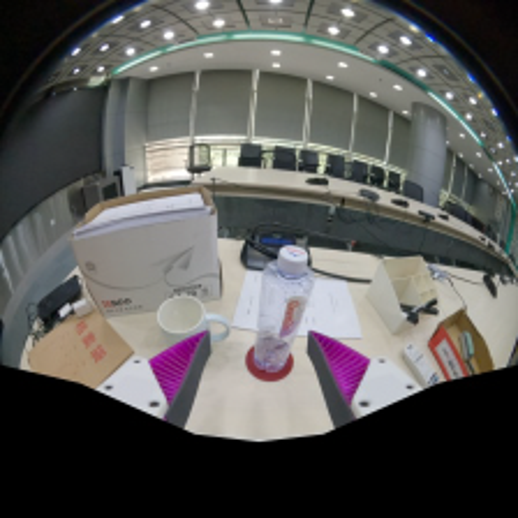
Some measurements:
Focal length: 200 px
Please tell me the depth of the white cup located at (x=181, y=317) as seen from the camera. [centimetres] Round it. 35 centimetres.
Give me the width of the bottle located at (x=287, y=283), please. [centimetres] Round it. 5 centimetres.
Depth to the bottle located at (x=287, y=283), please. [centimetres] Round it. 21 centimetres.
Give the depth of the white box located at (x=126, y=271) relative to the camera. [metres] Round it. 0.33 metres.
